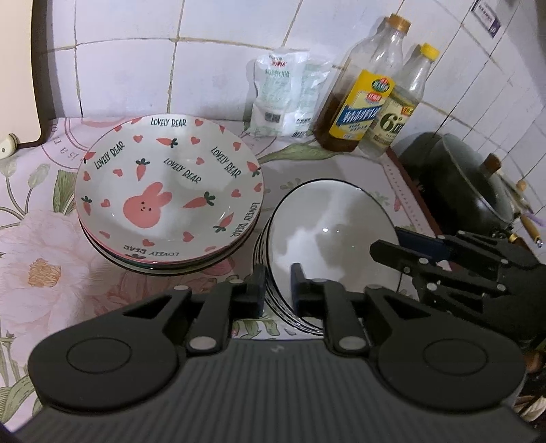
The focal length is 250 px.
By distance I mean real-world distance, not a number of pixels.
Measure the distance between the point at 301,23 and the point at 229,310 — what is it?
0.36m

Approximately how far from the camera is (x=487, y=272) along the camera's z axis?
5.88 inches

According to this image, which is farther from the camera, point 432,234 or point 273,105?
point 432,234

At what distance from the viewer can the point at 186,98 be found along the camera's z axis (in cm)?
34.6

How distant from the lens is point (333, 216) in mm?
207

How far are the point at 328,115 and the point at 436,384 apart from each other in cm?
41.7

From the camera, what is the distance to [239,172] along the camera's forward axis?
28.8cm

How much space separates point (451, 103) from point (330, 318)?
0.63m

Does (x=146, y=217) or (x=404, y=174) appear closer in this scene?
(x=146, y=217)

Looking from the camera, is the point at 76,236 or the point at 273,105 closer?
the point at 76,236

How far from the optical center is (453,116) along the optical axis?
0.50 metres

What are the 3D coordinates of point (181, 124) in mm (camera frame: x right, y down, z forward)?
(-118, -109, 294)

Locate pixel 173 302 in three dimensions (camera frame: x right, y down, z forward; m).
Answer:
(-0.035, 0.031, 0.080)

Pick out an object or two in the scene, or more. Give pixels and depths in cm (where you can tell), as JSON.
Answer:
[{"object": "white bowl", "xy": [327, 225], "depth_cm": 20.8}, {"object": "flowered cloth", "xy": [41, 259]}]

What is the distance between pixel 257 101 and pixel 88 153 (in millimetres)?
237

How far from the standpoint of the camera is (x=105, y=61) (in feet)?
0.81

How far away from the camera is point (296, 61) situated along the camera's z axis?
1.030 feet

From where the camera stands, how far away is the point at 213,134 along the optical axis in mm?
301
